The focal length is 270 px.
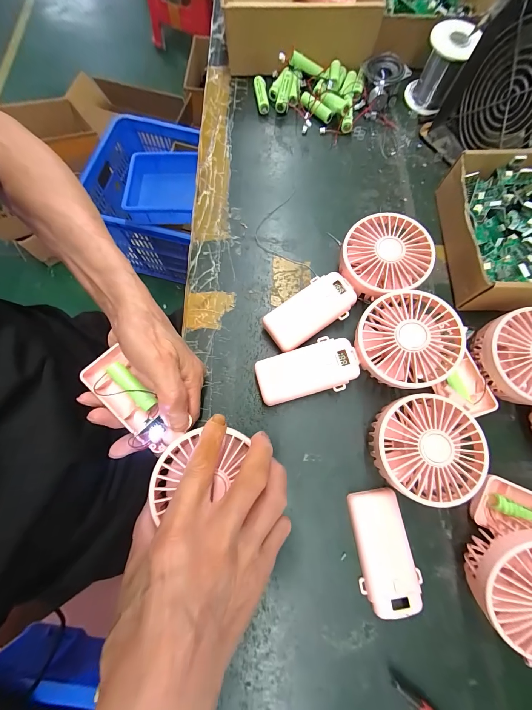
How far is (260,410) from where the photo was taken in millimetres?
276

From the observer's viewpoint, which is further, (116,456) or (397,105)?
(397,105)

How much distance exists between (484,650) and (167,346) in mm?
362

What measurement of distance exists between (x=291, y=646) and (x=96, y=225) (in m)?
0.41

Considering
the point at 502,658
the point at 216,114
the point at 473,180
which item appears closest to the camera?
the point at 502,658

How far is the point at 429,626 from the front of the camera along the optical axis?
0.748 feet

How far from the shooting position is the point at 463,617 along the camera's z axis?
0.752 ft

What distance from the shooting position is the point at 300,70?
0.36m

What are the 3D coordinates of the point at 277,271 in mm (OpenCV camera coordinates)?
(14, -97, 312)

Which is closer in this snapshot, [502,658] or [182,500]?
[182,500]

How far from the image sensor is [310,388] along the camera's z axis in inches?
9.85

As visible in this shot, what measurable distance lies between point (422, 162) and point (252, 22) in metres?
0.27

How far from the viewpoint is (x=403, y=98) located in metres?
0.37

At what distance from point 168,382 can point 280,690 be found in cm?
26.4

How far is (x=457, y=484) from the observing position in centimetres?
21.8

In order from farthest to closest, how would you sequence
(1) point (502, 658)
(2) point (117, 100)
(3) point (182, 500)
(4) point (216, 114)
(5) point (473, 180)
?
(2) point (117, 100)
(4) point (216, 114)
(5) point (473, 180)
(1) point (502, 658)
(3) point (182, 500)

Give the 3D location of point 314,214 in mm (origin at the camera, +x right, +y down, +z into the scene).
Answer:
(59, -172, 331)

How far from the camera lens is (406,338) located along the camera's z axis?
237 mm

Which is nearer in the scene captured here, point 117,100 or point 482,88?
point 482,88

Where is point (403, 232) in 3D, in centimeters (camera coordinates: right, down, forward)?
(14.2, -12.6, 27.8)

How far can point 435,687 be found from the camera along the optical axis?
219mm

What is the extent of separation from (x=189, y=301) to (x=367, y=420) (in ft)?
0.75

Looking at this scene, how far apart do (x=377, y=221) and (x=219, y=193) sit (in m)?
0.19
